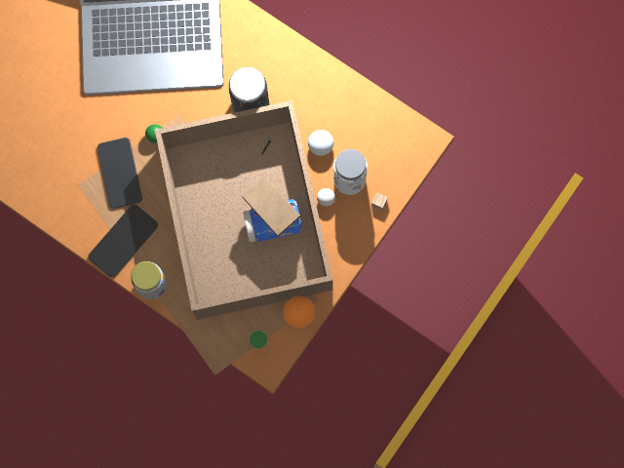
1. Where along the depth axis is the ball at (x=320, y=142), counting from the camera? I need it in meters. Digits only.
3.12
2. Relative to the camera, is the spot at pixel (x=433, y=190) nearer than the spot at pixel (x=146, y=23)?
no
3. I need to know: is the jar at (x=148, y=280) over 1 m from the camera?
yes
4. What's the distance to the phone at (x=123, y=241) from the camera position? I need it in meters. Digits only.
3.12
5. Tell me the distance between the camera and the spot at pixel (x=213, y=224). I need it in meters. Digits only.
3.13
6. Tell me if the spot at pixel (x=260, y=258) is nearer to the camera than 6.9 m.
yes
